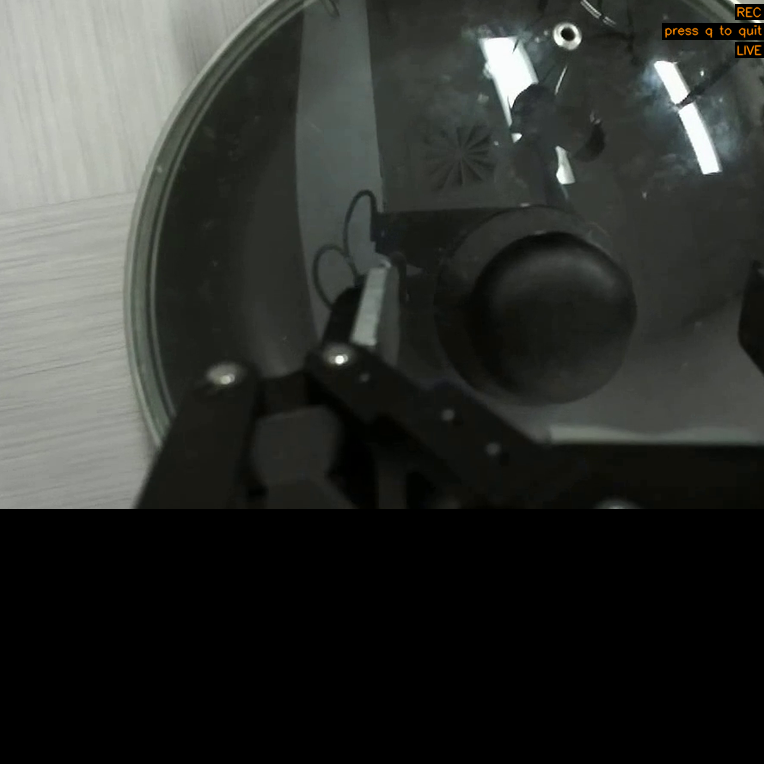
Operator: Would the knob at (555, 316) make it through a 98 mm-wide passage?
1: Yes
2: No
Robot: 1
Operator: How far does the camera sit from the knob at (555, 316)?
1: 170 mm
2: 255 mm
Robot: 1
